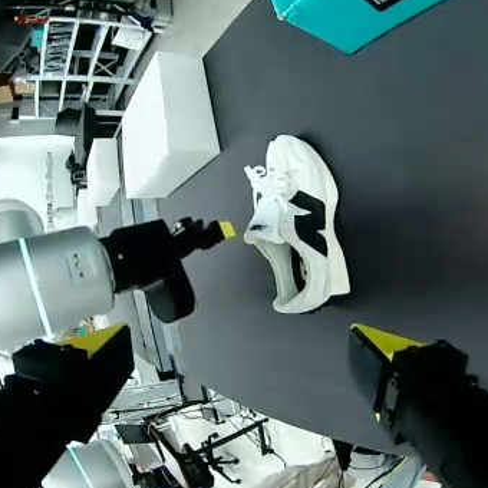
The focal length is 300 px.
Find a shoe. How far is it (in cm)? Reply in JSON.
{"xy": [294, 193], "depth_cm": 45.4}
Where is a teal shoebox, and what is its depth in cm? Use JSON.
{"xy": [349, 9], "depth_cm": 30.3}
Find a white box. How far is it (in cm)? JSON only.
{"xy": [170, 139], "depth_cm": 64.7}
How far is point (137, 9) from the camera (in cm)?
263.8
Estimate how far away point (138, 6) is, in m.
2.63
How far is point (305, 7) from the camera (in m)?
0.30
